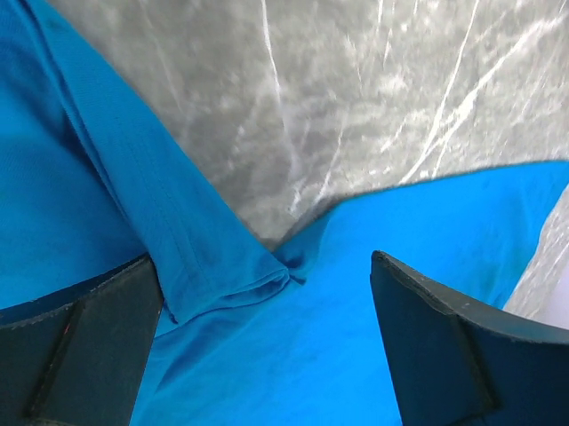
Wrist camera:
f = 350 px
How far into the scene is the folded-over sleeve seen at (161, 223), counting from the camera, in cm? 14.3
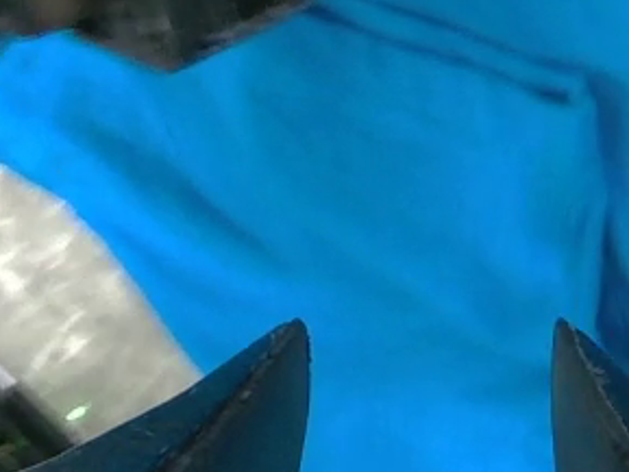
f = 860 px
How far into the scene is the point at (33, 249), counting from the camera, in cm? 36.5
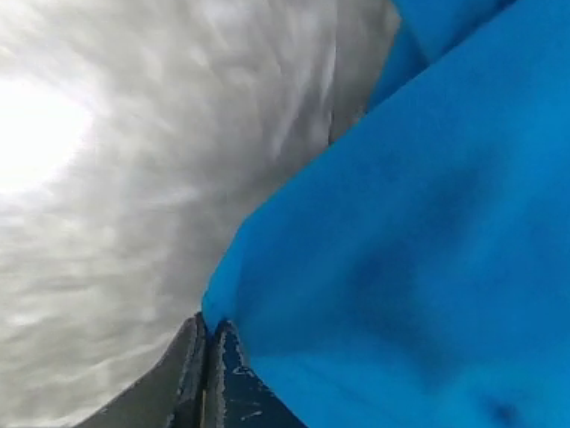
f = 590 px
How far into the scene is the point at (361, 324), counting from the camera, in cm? 15.6
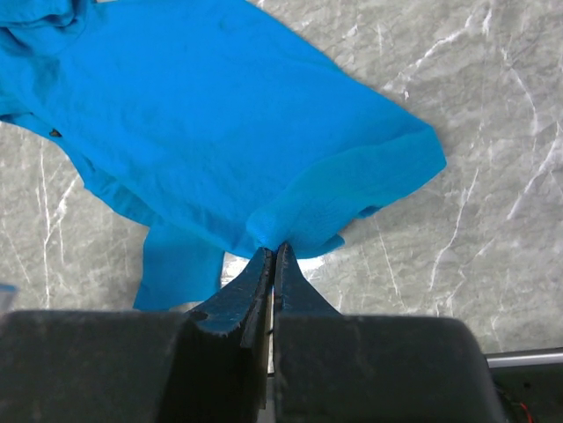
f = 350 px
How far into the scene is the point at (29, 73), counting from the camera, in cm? 41.1
